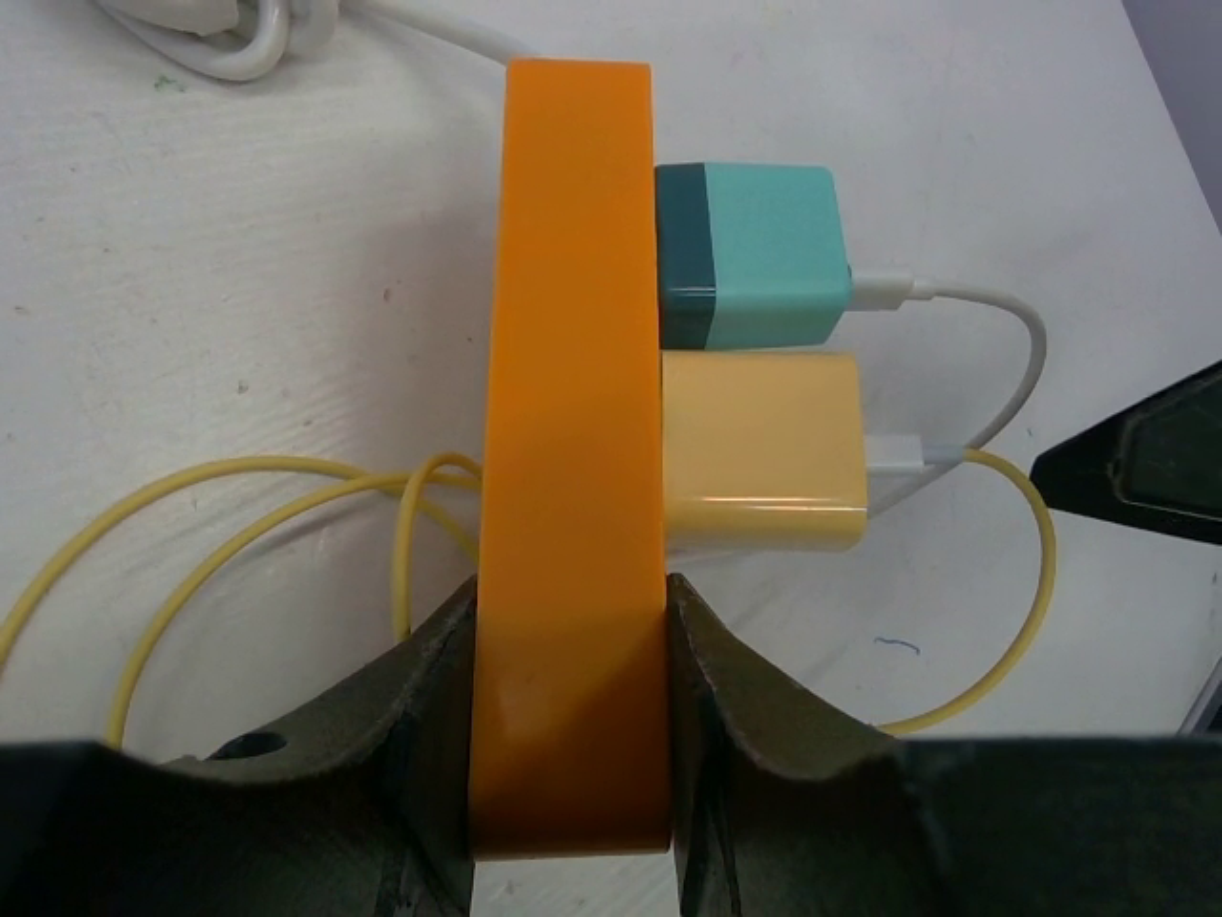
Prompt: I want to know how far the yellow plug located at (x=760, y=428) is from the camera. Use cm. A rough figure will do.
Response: approximately 15 cm

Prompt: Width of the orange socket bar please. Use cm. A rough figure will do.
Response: approximately 3 cm

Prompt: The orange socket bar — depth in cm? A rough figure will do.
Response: approximately 11 cm

